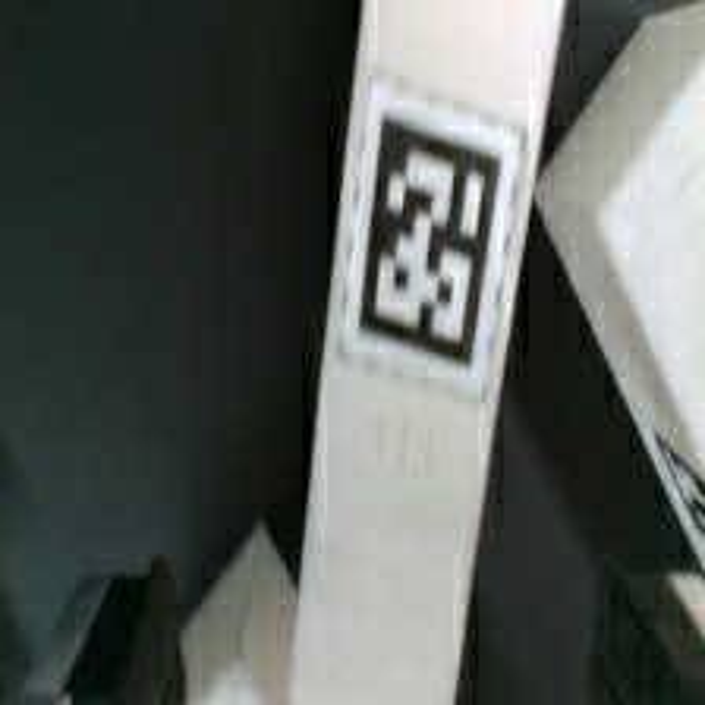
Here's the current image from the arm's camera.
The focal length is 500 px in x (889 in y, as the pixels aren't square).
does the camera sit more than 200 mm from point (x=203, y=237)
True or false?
False

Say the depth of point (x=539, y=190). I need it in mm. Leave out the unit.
107

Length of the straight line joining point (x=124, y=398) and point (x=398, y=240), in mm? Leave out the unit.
72

